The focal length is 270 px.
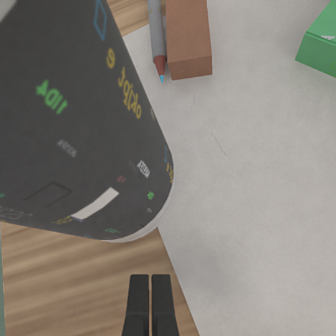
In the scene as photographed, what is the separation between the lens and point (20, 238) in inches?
5.34

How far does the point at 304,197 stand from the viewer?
118 millimetres

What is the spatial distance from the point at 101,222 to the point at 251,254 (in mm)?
68

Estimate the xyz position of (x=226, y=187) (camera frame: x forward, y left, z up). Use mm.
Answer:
(124, -27, -9)

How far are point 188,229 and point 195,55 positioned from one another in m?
0.084

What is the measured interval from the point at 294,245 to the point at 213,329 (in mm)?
47

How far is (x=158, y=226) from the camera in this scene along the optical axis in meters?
0.124

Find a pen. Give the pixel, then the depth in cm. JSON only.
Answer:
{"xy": [157, 36], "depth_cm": 15.0}

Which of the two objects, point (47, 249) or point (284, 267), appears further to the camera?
point (47, 249)

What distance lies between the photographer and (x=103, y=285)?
0.121 metres

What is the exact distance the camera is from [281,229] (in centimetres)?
11.5

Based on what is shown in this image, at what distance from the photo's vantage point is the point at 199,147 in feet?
0.437

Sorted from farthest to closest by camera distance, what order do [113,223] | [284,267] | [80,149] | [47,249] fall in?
[47,249]
[284,267]
[113,223]
[80,149]

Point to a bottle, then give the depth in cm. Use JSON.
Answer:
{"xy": [43, 120], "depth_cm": 3.7}

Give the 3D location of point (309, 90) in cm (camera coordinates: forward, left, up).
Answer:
(13.3, -6.8, 3.8)

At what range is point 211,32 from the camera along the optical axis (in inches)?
6.10

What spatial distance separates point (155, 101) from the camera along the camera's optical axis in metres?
0.146

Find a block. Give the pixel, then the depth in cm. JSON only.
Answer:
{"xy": [188, 39], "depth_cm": 13.8}

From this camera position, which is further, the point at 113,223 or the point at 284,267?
the point at 284,267

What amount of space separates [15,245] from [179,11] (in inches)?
5.99
